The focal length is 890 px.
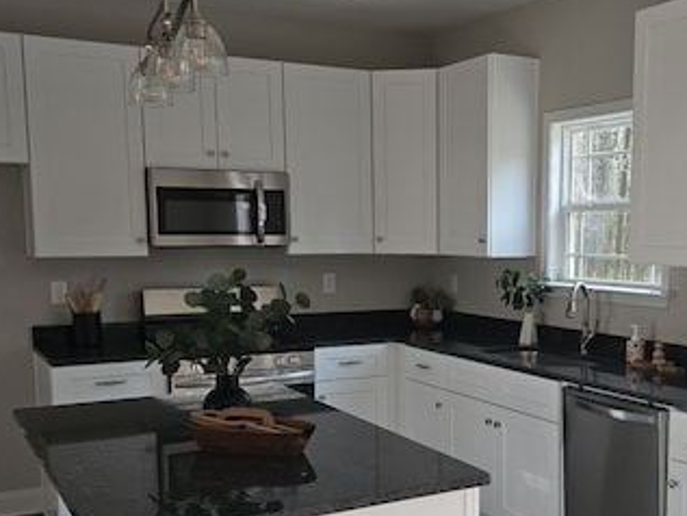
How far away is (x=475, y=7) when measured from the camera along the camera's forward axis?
194 inches

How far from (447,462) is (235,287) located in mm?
768

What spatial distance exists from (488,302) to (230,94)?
181 cm

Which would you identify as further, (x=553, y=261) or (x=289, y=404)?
(x=553, y=261)

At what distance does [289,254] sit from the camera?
526cm

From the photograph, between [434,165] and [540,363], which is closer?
[540,363]

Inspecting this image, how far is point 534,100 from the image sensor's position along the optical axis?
15.2 ft

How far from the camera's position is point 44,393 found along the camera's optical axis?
14.9 ft

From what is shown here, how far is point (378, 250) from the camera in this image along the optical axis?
522 centimetres

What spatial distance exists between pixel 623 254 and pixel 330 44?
231 cm

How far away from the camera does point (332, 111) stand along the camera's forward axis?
513 centimetres

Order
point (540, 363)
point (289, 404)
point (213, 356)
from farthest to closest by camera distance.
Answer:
1. point (540, 363)
2. point (289, 404)
3. point (213, 356)

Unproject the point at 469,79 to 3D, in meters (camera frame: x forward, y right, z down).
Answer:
(4.75, 0.67, -0.94)

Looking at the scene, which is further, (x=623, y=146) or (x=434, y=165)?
(x=434, y=165)

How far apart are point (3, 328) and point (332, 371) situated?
166 centimetres

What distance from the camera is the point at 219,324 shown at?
7.96 ft

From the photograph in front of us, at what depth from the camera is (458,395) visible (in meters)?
4.31

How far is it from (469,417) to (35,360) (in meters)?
2.22

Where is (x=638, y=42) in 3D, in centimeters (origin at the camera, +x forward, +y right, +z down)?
(350, 118, -86)

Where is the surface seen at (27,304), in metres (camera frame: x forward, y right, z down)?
(4.82, -1.59, 0.25)

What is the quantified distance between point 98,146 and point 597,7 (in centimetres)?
251

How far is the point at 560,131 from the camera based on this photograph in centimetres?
453

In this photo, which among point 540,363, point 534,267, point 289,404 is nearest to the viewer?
point 289,404
